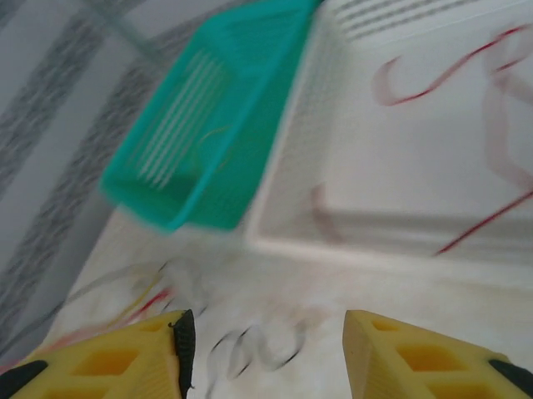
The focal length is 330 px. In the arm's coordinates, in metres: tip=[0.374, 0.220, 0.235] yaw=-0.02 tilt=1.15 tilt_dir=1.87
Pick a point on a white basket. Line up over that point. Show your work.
White basket: pixel (371, 178)
Where the gripper would land: (435, 384)
Offset right in the image ≈ -0.011 m
Offset up in the image ≈ 0.198 m
Image right, in the arm's axes = (cos(yaw), sin(yaw)) = (cos(-0.02), sin(-0.02)) = (1.000, -0.020)
Image up, in the arm's axes = (-sin(yaw), cos(yaw)) = (0.020, 1.000)
Move = offset right * image right + offset up * image up = -0.011 * (1.000, -0.020) + 0.198 * (0.020, 1.000) = (-0.007, 0.198) m
Target = tip + move = (0.374, 0.220) + (-0.007, 0.198) = (0.367, 0.418) m
Length of the move = sqrt((-0.007)^2 + 0.198^2) = 0.198 m
Lined up to begin with (within 0.02 m)? 0.198 >= 0.02, so no
